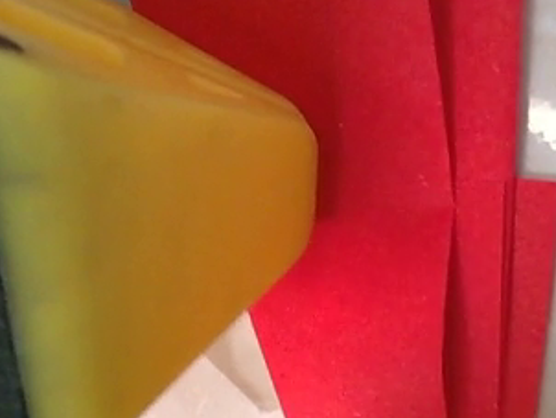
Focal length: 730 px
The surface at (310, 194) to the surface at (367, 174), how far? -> Around 0.7cm.
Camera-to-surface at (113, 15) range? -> Around 8.4cm.
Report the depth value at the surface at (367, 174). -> Around 8.2cm.
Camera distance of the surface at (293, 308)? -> Around 8.9cm.
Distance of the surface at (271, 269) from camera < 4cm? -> No.
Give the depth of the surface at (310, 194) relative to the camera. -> Around 8.2cm.
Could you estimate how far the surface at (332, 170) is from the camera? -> Around 8.4cm.
